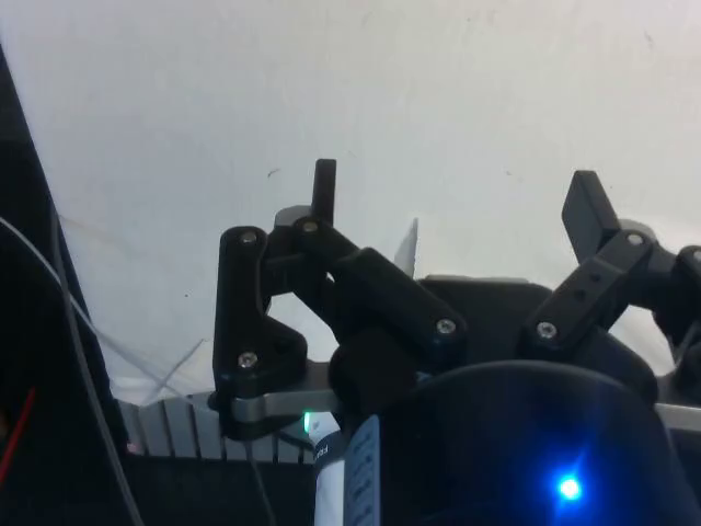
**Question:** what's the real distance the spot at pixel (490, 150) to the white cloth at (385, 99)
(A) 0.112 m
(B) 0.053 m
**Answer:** (A) 0.112 m

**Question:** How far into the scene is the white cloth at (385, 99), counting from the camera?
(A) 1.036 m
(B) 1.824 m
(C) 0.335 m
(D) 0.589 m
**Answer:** (D) 0.589 m

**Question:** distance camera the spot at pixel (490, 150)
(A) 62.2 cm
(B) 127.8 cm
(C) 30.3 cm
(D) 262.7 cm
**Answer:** (A) 62.2 cm

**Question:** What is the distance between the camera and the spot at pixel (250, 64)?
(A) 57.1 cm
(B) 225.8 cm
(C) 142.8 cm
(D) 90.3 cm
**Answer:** (A) 57.1 cm

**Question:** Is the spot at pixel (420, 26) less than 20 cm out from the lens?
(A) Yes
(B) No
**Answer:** (B) No

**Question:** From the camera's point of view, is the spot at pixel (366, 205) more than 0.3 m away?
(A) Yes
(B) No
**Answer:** (A) Yes

